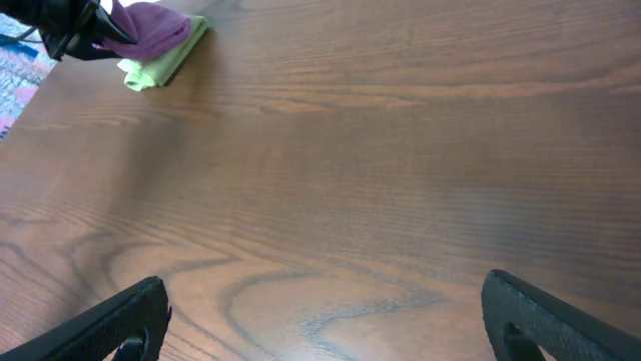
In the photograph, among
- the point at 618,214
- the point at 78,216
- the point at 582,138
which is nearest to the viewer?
the point at 618,214

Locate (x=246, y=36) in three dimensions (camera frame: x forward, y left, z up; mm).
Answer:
(512, 112, 226)

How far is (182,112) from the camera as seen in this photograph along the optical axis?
490 millimetres

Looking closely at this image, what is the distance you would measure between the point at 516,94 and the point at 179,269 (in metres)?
0.377

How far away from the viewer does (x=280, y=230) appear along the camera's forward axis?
0.324 m

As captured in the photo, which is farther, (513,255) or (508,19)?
(508,19)

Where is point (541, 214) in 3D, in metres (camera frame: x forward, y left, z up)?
(0.235, -0.163, -0.025)

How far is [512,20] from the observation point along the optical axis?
319 mm

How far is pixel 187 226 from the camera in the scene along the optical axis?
379 mm

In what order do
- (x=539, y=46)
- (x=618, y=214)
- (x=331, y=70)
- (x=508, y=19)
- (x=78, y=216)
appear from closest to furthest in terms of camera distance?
(x=618, y=214), (x=539, y=46), (x=508, y=19), (x=331, y=70), (x=78, y=216)

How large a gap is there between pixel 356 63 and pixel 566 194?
0.249 meters

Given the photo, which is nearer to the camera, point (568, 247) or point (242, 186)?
point (568, 247)

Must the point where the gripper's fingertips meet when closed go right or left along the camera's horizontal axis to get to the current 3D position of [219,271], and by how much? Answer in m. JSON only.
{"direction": "left", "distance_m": 0.100}

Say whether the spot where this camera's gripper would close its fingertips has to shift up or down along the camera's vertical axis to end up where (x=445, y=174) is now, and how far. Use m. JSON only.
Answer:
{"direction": "up", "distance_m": 0.039}

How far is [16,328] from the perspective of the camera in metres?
0.429

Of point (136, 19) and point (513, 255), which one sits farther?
point (136, 19)

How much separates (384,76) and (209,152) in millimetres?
236

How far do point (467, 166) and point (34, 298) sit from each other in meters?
0.567

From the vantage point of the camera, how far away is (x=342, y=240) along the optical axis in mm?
292

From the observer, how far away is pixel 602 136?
241mm

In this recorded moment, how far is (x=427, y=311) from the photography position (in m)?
0.238

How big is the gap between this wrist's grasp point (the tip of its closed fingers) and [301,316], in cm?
19.9

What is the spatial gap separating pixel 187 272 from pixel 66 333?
0.304m

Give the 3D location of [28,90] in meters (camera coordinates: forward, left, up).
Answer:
(1.002, 0.900, 0.275)

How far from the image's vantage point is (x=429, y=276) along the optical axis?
249 mm

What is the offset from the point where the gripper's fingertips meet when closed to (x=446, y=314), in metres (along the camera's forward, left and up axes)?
(0.138, -0.093, -0.062)

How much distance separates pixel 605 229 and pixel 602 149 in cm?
6.1
